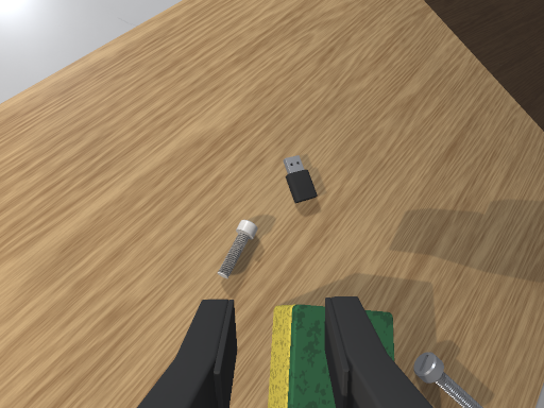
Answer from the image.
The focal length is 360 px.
In the depth comparison of the sponge at (307,357) and the bolt at (237,247), the closer one is the sponge.
Between the spot at pixel (336,165) and the spot at pixel (109,92), the nearer to the camera turns out to be the spot at pixel (109,92).
distance from the bolt at (237,247) to the sponge at (307,357) is roughly 76 millimeters
The depth of the spot at pixel (179,14) is 270 millimeters.
